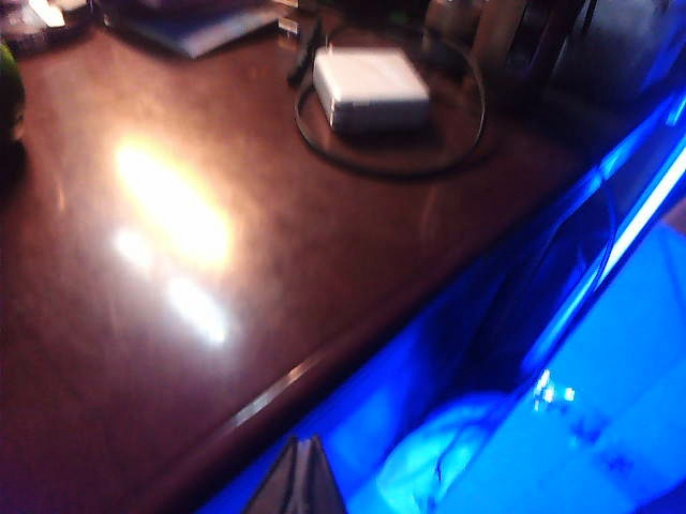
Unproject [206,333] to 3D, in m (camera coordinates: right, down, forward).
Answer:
(-0.068, 0.037, 0.232)

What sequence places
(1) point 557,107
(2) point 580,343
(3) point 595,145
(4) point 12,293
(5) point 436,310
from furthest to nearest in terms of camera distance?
(1) point 557,107 > (3) point 595,145 > (2) point 580,343 > (5) point 436,310 > (4) point 12,293

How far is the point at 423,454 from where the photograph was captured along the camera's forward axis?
2.869 feet

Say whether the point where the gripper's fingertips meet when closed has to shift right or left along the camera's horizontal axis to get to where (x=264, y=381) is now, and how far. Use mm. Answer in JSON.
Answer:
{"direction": "left", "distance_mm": 29}

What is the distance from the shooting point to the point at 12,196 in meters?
0.283

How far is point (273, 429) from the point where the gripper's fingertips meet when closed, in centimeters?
12.2

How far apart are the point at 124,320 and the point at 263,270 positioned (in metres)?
0.072

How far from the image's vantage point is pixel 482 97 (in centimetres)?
42.1

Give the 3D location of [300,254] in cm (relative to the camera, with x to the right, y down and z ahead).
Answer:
(-2.8, -0.1, 27.7)

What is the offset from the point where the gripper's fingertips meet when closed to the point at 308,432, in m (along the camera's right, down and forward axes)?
(-0.011, 0.047, 0.136)

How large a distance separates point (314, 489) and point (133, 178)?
0.275 metres

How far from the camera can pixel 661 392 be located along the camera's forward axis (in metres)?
0.326

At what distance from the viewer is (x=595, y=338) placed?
0.346 meters

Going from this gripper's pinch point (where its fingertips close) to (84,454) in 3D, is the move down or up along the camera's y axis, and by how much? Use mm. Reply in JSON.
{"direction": "down", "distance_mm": 39}

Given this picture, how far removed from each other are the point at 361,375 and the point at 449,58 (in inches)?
13.84

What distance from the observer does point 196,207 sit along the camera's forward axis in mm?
295

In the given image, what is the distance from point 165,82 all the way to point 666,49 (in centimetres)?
45.7

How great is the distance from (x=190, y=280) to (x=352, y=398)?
0.343 feet

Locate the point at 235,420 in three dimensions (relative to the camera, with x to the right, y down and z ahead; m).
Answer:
(-0.048, 0.069, 0.204)

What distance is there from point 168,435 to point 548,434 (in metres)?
0.339

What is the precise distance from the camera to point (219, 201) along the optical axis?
30.2 centimetres

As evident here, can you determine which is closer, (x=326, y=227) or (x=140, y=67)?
(x=326, y=227)

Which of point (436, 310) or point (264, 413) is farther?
point (436, 310)

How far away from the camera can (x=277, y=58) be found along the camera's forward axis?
0.462 m

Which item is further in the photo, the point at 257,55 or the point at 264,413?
the point at 257,55

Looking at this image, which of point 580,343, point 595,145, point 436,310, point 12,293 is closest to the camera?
point 12,293

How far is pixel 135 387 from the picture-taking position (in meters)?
0.209
